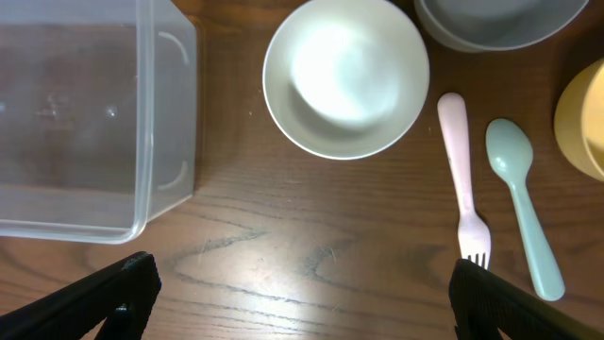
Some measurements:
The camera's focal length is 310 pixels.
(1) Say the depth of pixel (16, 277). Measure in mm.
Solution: 321 mm
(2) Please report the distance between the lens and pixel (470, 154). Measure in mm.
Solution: 258 mm
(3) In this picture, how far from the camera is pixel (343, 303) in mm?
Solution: 282 mm
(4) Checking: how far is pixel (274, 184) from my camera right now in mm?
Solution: 280 mm
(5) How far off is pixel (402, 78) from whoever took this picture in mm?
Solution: 246 mm
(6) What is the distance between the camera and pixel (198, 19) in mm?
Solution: 274 mm
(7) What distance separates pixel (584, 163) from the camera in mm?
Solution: 223 mm
